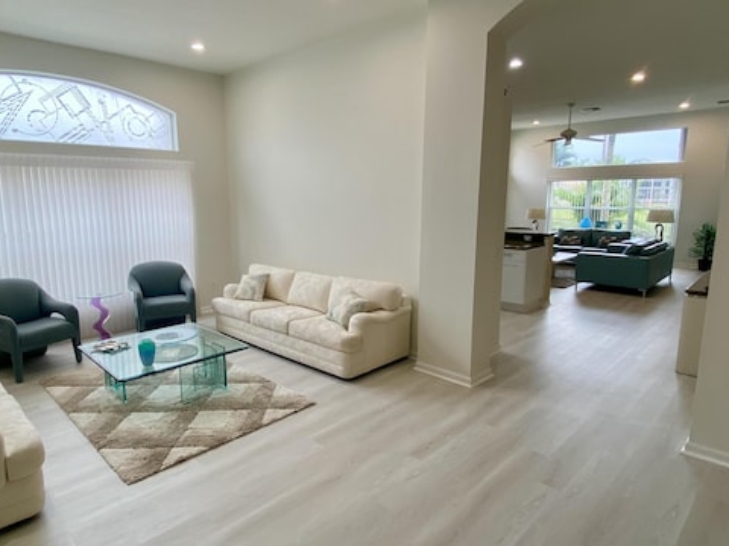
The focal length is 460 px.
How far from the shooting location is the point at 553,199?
12.6 m

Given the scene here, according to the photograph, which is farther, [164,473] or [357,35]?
[357,35]

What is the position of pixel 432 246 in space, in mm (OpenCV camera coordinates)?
(588, -238, 4223)

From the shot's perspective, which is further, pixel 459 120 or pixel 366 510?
pixel 459 120

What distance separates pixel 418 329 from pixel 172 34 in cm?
384

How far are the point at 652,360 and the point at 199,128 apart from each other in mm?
5914

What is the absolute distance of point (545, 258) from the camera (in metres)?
7.18

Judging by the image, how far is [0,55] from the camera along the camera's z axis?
172 inches

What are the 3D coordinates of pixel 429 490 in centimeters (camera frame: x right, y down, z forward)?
(35, 121, 262)

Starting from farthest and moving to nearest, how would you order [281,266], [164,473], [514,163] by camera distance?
1. [514,163]
2. [281,266]
3. [164,473]

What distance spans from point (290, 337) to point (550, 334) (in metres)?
3.13

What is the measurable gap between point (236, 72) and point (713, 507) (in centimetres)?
631

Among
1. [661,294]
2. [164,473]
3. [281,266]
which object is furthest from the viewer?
[661,294]

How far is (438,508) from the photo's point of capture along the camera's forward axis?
2.48 meters

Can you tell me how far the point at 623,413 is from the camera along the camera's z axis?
12.0 feet

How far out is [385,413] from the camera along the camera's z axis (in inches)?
139

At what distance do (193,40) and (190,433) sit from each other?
3965mm

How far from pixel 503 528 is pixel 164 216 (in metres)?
5.21

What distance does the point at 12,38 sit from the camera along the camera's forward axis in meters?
4.43

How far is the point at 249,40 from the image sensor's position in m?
4.84

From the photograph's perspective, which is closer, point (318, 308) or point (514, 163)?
point (318, 308)

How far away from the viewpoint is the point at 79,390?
3.75 m

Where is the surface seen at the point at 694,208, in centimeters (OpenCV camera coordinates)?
(704, -139, 1070)
